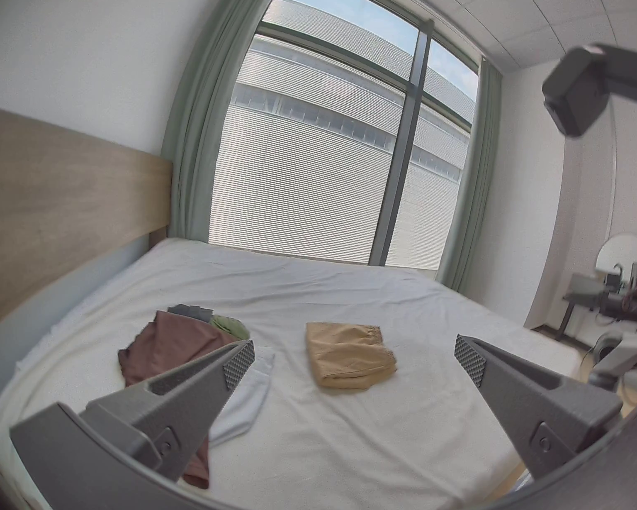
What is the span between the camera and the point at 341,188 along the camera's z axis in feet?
5.36

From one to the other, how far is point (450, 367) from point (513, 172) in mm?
2172

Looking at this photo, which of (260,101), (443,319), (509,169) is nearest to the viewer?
(443,319)

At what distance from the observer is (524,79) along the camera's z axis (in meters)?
1.24

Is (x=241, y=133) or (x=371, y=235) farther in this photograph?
(x=371, y=235)

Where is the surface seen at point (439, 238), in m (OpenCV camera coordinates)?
(1.193, -0.151, 1.907)

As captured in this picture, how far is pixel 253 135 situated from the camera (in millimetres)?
1350

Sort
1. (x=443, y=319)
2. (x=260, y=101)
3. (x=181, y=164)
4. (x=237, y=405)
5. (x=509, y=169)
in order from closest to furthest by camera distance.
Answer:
(x=237, y=405)
(x=443, y=319)
(x=181, y=164)
(x=260, y=101)
(x=509, y=169)

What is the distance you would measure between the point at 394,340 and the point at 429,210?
1.51 metres

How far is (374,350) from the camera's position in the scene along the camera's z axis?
1.849ft

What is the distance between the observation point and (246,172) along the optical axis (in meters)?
1.41

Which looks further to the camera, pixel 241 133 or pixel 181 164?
pixel 241 133

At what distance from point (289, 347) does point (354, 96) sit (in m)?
1.78

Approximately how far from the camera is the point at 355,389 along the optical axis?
0.49 meters

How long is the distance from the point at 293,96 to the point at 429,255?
1.83 metres

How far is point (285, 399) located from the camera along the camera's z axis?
1.417 feet

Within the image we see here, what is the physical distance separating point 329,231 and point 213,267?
0.94 m

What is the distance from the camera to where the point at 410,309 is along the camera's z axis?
985mm

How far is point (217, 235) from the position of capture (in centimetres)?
145.5

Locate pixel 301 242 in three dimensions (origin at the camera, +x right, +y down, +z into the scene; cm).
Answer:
(-13.2, -9.5, 164.9)

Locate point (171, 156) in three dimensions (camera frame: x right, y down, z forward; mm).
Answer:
(-920, -572, 1114)

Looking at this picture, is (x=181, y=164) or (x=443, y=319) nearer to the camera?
(x=443, y=319)

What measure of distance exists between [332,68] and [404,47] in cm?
84.0
